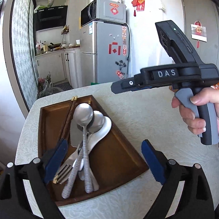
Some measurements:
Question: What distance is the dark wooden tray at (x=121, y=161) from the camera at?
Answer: about 6.9 in

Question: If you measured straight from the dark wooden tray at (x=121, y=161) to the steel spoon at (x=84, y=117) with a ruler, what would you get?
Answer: about 4.7 in

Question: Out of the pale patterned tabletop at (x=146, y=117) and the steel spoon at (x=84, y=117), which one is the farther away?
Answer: the pale patterned tabletop

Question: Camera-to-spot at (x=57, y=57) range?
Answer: about 64.6 in

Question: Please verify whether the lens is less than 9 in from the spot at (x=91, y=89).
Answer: no

